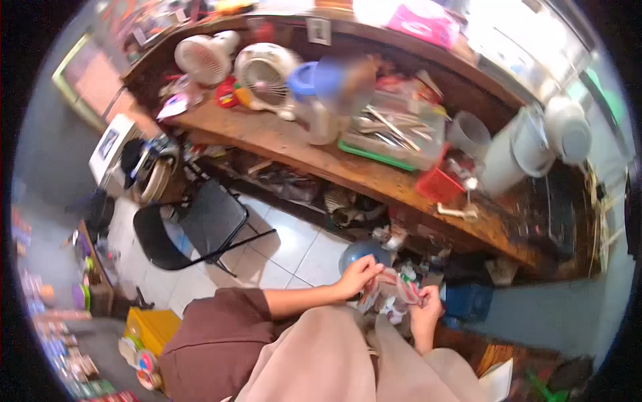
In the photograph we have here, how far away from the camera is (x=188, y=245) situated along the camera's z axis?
1360 mm

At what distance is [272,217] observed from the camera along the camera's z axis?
150.2 centimetres

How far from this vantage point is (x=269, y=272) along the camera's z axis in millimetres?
1424

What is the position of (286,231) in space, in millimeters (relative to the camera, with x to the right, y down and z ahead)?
(-299, 181, 1499)

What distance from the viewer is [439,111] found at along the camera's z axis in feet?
1.76

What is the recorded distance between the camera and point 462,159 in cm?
44.5

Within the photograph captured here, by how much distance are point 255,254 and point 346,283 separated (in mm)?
1226

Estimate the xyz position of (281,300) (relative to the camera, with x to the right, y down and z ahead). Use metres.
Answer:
(-0.088, 0.182, 0.365)

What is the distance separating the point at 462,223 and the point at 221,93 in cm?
97.2

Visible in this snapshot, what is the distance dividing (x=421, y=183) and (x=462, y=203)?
170 millimetres

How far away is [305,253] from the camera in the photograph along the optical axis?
1.44 meters

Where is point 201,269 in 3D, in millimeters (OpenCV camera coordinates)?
(-1052, 518, 1442)

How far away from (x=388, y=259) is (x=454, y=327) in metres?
0.83

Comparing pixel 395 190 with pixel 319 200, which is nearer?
pixel 395 190

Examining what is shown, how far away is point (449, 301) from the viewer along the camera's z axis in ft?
4.01

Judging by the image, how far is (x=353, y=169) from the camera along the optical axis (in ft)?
1.89

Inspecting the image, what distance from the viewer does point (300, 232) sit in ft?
4.80

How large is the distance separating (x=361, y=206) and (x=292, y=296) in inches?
23.04

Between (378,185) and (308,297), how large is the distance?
35.3cm
